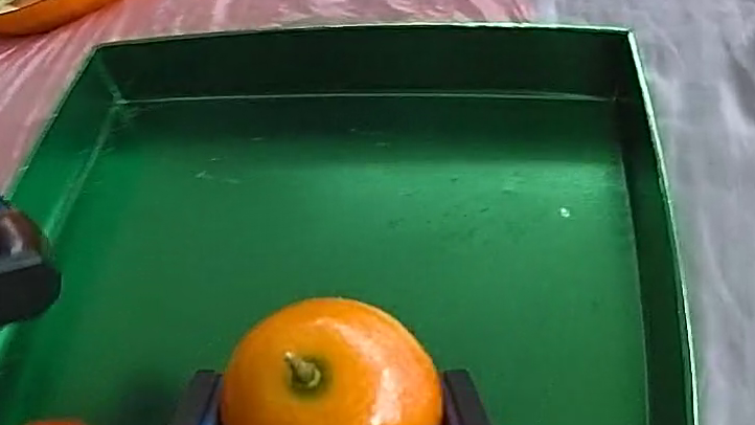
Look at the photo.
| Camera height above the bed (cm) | 16.8 |
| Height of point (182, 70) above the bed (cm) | 1.6 |
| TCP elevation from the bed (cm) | 4.6 |
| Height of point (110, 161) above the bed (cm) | 0.0 |
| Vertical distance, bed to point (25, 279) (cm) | 6.2 |
